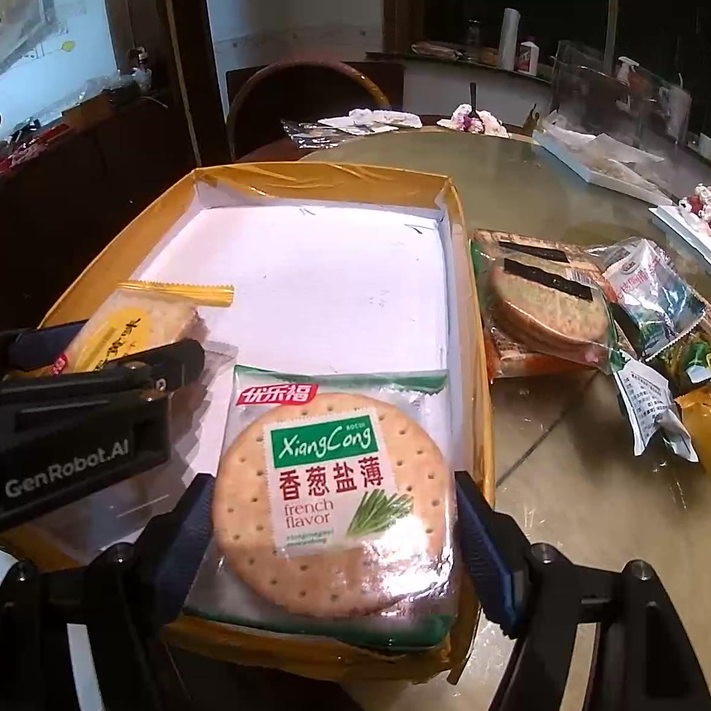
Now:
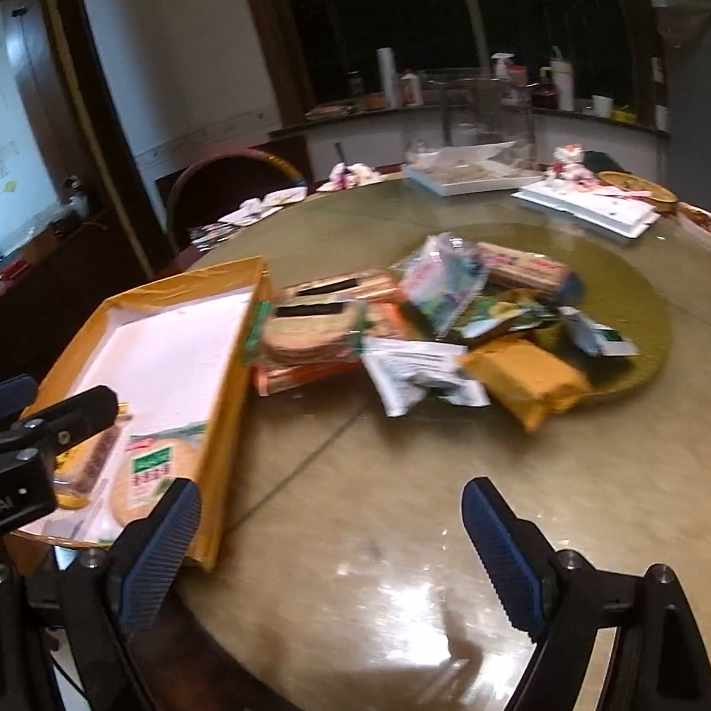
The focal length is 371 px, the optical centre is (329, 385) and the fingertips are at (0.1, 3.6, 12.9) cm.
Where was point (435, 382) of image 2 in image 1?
[672, 426]
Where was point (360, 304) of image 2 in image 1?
[601, 295]
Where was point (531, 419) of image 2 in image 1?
out of view
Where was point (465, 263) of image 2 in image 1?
[684, 292]
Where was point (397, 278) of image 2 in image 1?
[600, 270]
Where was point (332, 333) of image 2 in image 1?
[590, 328]
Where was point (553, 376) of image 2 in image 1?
out of view
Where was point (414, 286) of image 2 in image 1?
[626, 290]
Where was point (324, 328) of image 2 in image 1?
[578, 317]
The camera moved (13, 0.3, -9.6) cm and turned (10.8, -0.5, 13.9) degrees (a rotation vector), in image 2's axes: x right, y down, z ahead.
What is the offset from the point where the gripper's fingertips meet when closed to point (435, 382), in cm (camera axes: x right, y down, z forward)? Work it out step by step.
Match in image 1: (672, 426)
Lens distortion: too large to triangulate
Estimated depth ≈ 23.5 cm
Right of the camera ≈ 6.9 cm
Down from the camera ≈ -0.2 cm
From the fingertips = (right, down, depth) - fingertips = (6.9, -0.2, 23.5) - (0.1, 3.6, 12.9) = (6.8, -3.8, 10.6) cm
Would the fingertips close on that exact spot? no
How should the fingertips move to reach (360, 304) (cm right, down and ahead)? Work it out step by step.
Match in image 1: (601, 295)
Lens distortion: too large to triangulate
Estimated depth ≈ 28.0 cm
Right of the camera ≈ 2.4 cm
Down from the camera ≈ -6.3 cm
From the fingertips = (right, down, depth) - fingertips = (2.4, -6.3, 28.0) - (0.1, 3.6, 12.9) = (2.3, -9.9, 15.1) cm
Would the fingertips close on that exact spot? no
